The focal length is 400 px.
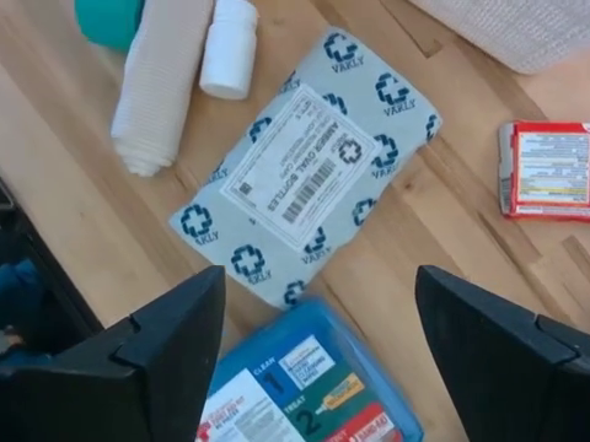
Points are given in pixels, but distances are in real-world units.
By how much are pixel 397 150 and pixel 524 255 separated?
0.14 metres

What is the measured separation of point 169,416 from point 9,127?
397 mm

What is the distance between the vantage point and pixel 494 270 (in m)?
0.32

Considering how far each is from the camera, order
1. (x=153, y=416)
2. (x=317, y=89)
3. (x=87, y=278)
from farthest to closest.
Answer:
(x=87, y=278) > (x=317, y=89) > (x=153, y=416)

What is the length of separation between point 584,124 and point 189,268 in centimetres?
32.9

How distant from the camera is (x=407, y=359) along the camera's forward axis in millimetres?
321

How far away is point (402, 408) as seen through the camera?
0.29 meters

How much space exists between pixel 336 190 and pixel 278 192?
42 mm

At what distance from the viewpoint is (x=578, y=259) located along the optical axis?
311mm

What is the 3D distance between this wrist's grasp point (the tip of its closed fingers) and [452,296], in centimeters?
3.3

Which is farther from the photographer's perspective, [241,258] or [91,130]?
[91,130]

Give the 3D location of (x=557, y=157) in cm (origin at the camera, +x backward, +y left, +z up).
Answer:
(-29.8, -19.7, 4.7)

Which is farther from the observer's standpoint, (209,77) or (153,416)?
(209,77)

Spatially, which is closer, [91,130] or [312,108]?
[312,108]

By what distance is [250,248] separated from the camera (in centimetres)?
29.3

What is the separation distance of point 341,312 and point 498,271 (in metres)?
0.13

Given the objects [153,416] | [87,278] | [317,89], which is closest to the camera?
[153,416]

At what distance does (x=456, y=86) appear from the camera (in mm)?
324

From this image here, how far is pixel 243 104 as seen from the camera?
34.1 centimetres

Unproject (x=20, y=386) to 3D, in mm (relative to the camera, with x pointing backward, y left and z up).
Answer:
(-35, 25, -15)

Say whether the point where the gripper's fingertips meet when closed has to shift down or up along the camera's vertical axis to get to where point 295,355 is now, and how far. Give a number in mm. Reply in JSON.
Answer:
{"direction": "down", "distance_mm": 80}

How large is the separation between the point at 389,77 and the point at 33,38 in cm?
32.3

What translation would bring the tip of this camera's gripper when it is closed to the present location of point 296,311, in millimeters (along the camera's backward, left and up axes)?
(-194, 9, -50)

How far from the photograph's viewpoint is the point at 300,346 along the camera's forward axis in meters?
0.29

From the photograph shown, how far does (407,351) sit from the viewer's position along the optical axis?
32.1cm

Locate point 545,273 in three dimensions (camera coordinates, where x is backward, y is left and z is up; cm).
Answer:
(-31.3, -19.7, -4.1)

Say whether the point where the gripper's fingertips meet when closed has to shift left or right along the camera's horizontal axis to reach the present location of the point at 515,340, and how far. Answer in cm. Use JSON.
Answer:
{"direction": "right", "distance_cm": 2.7}
